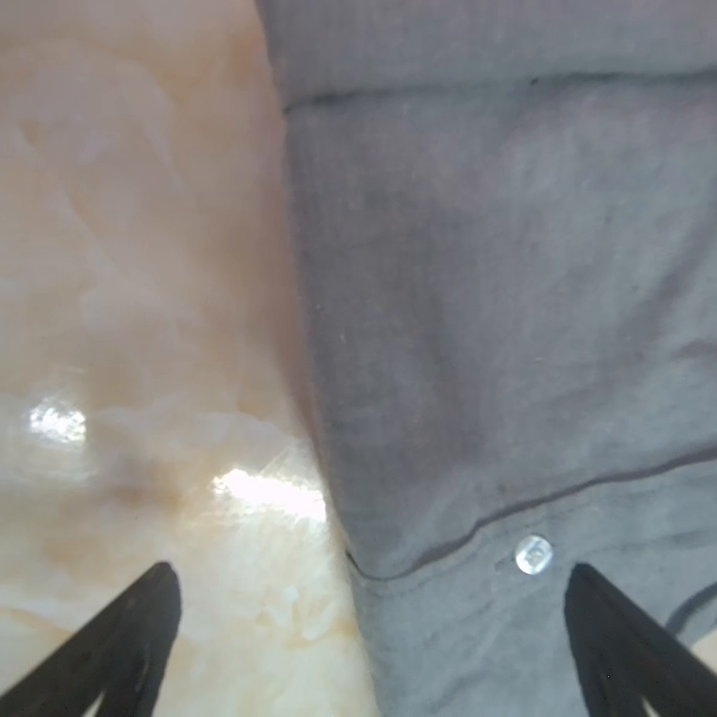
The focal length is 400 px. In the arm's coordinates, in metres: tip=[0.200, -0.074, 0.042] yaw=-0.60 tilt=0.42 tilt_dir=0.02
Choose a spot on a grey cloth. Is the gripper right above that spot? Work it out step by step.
Grey cloth: pixel (600, 364)
Spot straight below the gripper: (323, 499)
Offset right in the image ≈ 0.076 m
Offset up in the image ≈ 0.043 m
Image right, in the arm's axes = (cos(yaw), sin(yaw)) = (cos(-0.60), sin(-0.60)) = (0.825, -0.565)
Image up, in the arm's axes = (-sin(yaw), cos(yaw)) = (0.565, 0.825)
Move = offset right × image right + offset up × image up = 0.076 × (0.825, -0.565) + 0.043 × (0.565, 0.825) = (0.087, -0.007) m
New position = tip + move = (0.200, -0.074) + (0.087, -0.007) = (0.287, -0.081) m
Length of the move = √(0.087² + (-0.007)²) = 0.087 m
Lined up (within 0.02 m)? 0.087 ≥ 0.02, so no
